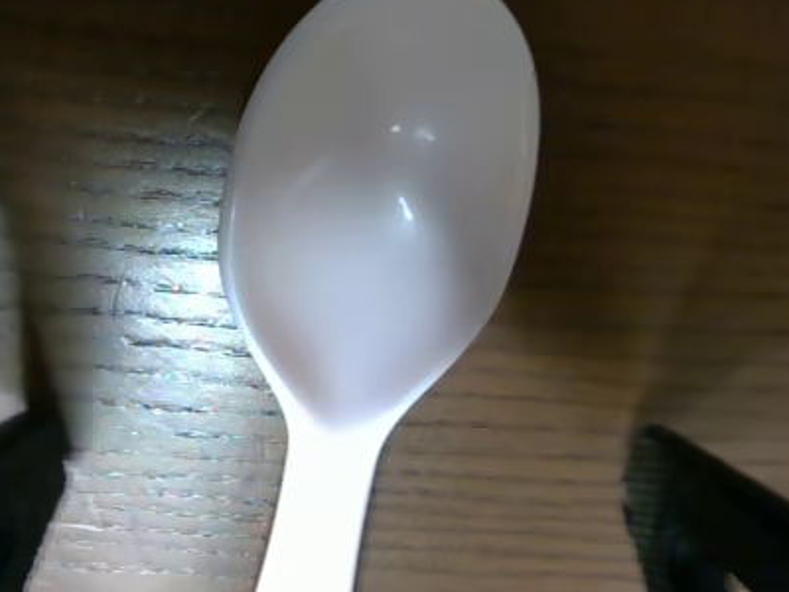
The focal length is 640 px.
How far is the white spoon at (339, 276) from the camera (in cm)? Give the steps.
True size ≈ 3.3 cm
Endpoints: (221, 252), (493, 309)
Size in the image = √((493 − 221)² + (309 − 252)²) = 278 px
Distance = focal length × true size ÷ size in the image = 640 × 3.3 ÷ 278 = 7.6 cm
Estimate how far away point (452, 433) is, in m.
0.10
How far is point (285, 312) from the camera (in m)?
0.07
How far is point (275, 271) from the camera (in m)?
0.07
